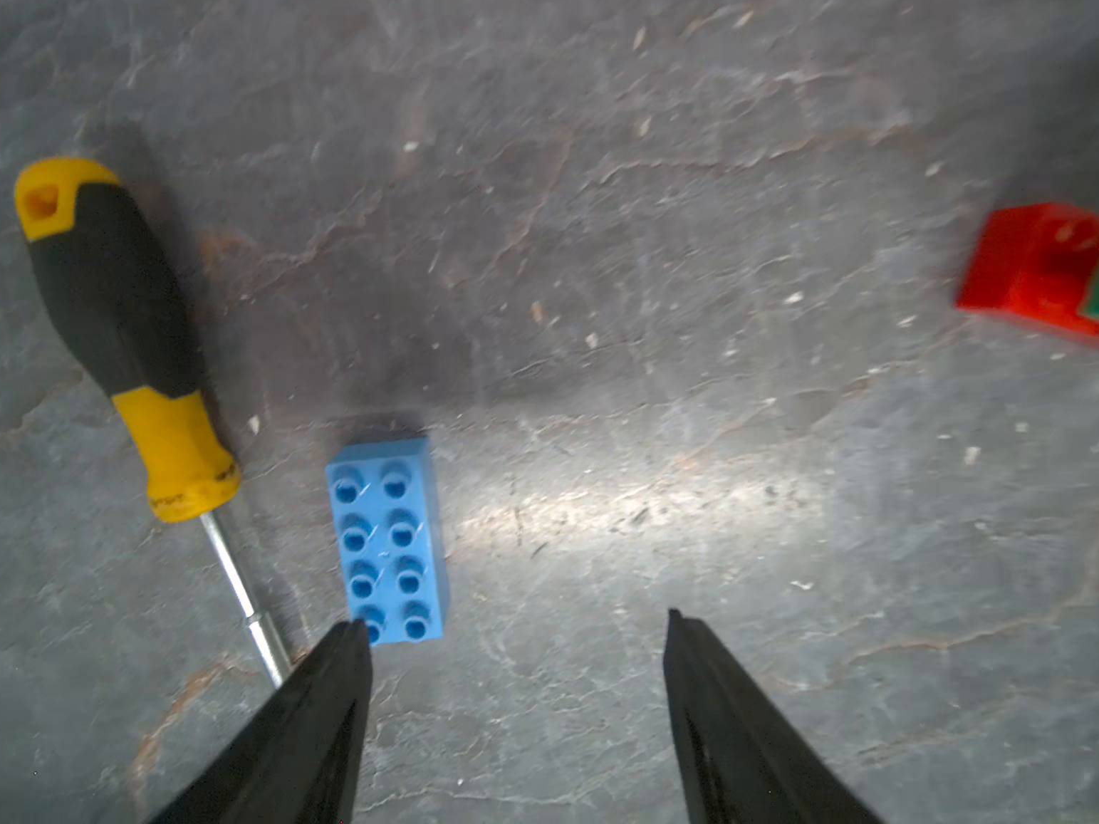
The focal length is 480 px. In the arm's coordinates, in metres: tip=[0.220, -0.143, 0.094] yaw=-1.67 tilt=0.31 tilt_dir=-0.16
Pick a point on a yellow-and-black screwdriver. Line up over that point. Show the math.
Yellow-and-black screwdriver: pixel (106, 279)
Where the gripper would land: (504, 491)
Offset right in the image ≈ -0.115 m
Offset up in the image ≈ 0.072 m
Image right, in the arm's axes = (cos(yaw), sin(yaw)) = (cos(-1.67), sin(-1.67)) = (-0.099, -0.995)
Image up, in the arm's axes = (-sin(yaw), cos(yaw)) = (0.995, -0.099)
Move = offset right × image right + offset up × image up = -0.115 × (-0.099, -0.995) + 0.072 × (0.995, -0.099) = (0.083, 0.107) m
Goal = tip + move = (0.220, -0.143) + (0.083, 0.107) = (0.303, -0.036) m
Length of the move = √(0.083² + 0.107²) = 0.135 m
Lined up to begin with (within 0.02 m)? 0.135 ≥ 0.02, so no
